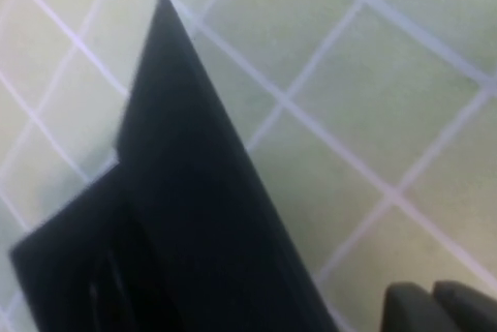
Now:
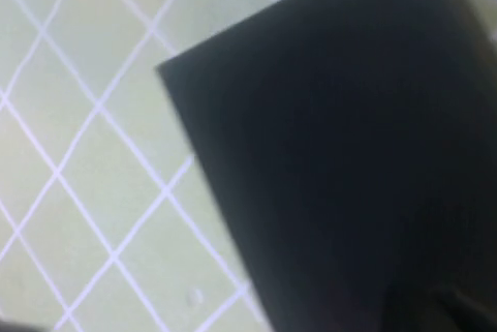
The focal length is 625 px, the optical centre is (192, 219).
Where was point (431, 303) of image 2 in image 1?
on the gripper
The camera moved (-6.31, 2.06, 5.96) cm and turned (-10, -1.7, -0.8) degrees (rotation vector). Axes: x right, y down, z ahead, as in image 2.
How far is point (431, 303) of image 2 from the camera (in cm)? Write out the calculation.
Match in image 1: it moves with the camera, so can't triangulate
Estimated depth ~ 10.3 cm
